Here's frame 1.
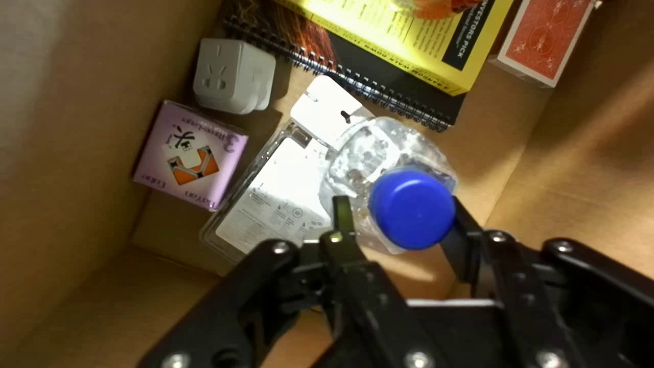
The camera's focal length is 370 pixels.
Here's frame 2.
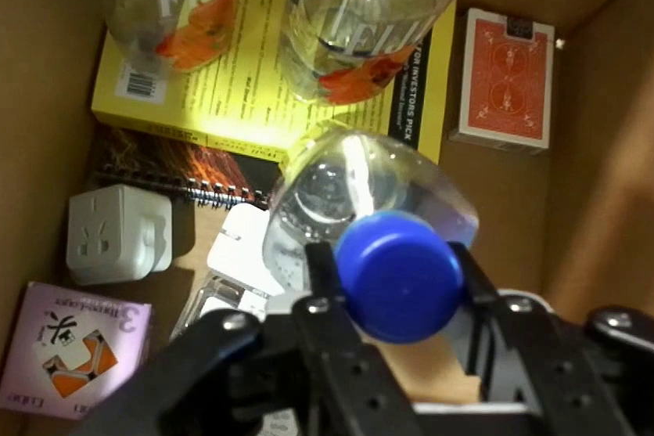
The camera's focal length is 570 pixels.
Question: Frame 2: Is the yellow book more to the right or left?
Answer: left

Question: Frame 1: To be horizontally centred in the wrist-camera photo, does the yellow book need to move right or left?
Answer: left

